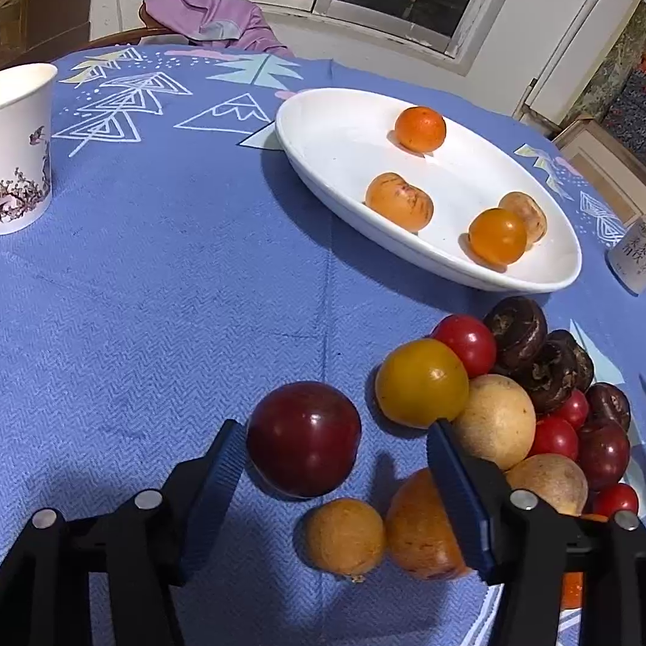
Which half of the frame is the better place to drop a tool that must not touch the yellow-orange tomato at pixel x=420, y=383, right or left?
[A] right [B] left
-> B
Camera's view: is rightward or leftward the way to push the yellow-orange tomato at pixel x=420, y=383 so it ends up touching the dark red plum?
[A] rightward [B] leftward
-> B
